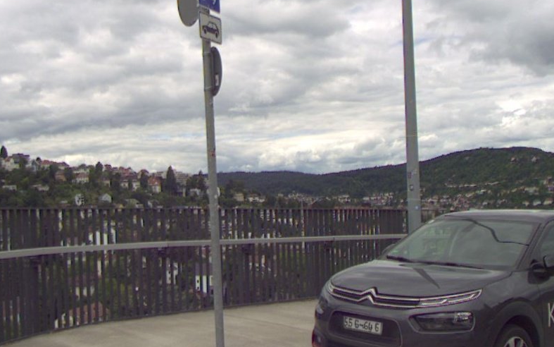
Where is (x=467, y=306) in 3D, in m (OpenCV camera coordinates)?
(1.42, 0.97, 5.50)

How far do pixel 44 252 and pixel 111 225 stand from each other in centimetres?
121

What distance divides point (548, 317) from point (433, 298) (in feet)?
3.65

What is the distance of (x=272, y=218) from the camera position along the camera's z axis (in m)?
9.86

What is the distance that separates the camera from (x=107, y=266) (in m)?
8.02

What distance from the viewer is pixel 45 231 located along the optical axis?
712 centimetres

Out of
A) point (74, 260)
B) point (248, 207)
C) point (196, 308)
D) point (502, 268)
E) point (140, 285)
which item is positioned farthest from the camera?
point (248, 207)

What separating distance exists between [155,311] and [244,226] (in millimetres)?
1850

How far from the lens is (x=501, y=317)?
5.51 meters

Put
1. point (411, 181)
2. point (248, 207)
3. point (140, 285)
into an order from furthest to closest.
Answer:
point (411, 181)
point (248, 207)
point (140, 285)

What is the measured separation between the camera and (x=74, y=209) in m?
7.61

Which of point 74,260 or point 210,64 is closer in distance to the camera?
point 210,64

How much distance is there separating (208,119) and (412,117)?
7.11m

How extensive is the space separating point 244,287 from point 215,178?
3685mm

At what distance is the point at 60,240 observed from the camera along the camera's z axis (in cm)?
731

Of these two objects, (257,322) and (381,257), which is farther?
(257,322)

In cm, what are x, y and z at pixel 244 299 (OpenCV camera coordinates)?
(-45, 166, 952)

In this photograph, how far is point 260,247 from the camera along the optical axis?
9713 mm

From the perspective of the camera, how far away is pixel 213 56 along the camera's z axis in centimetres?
616

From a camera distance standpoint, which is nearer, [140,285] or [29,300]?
[29,300]

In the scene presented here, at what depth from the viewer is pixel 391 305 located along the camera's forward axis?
221 inches

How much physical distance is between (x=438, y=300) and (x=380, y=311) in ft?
1.48

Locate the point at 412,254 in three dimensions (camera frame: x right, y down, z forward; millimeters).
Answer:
(1250, 738, 6774)
